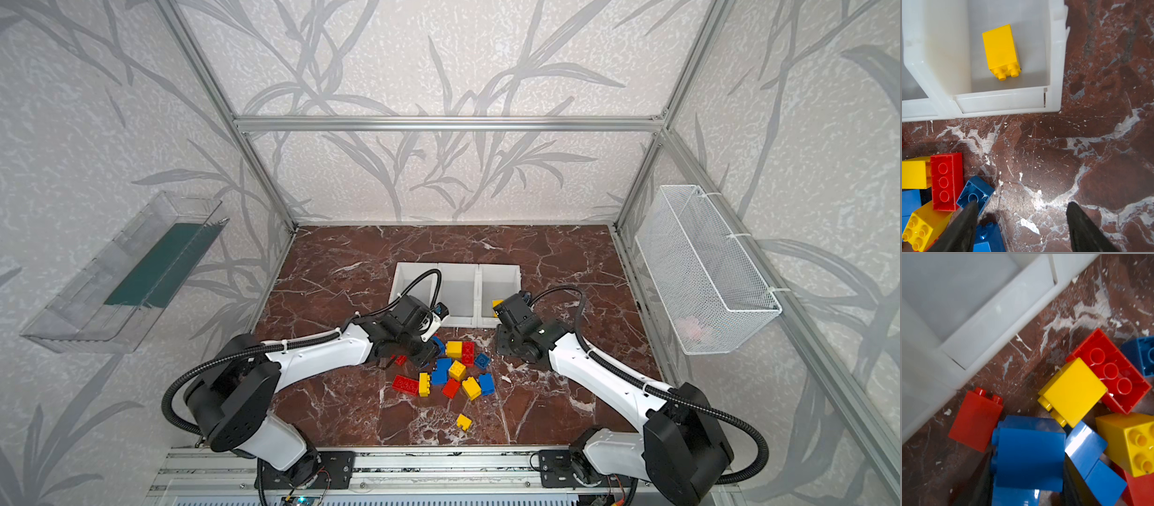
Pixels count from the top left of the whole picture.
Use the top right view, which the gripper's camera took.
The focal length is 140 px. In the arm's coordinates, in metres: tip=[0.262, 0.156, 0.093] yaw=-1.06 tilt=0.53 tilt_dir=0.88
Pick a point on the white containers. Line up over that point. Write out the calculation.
White containers: at (1003, 102)
Going straight down, the gripper lands at: (1033, 171)
Gap right in the image ≈ -0.026 m
Gap up in the image ≈ 0.075 m
Image right, in the arm's axes = (cos(yaw), sin(yaw)) = (cos(-1.06), sin(-1.06)) = (0.489, -0.872)
Image up, in the arm's axes = (-sin(yaw), cos(yaw)) = (0.872, 0.489)
Move = gap right × image right + gap up × image up = -0.026 × (0.489, -0.872) + 0.075 × (0.872, 0.489) = (0.053, 0.059) m
New position = tip + move = (0.262, 0.156) + (0.053, 0.059) = (0.315, 0.215) m
Length of the move = √(0.053² + 0.059²) = 0.079 m
Lined up already (within 0.02 m)? 0.079 ≥ 0.02, so no
